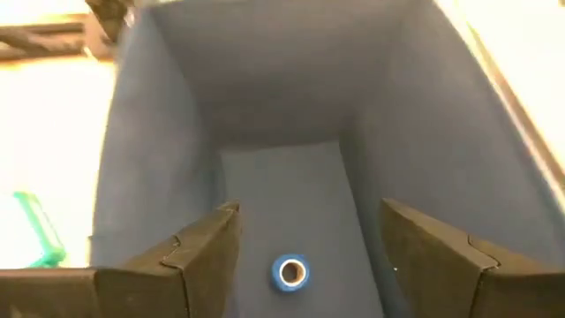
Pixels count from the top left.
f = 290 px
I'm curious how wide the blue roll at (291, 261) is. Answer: 4.7 cm
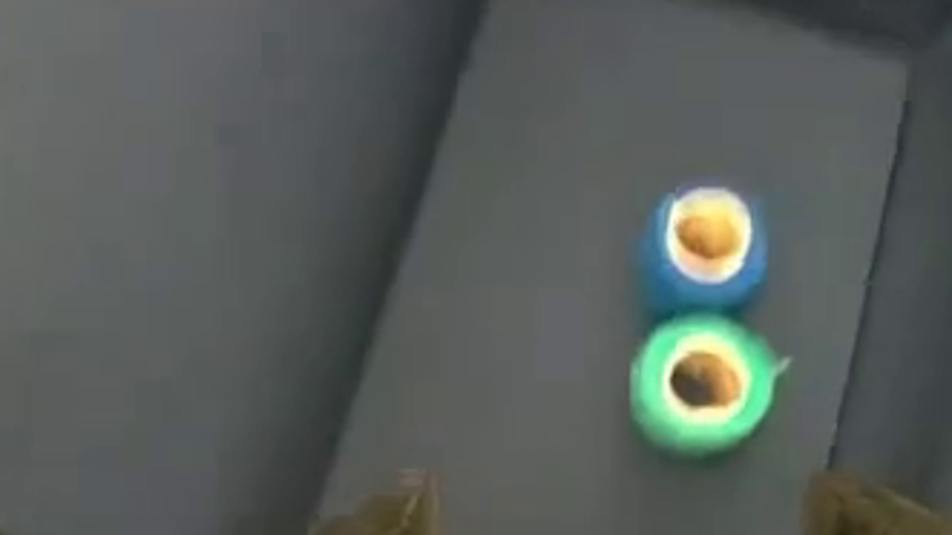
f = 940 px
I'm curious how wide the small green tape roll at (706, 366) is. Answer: 5.0 cm
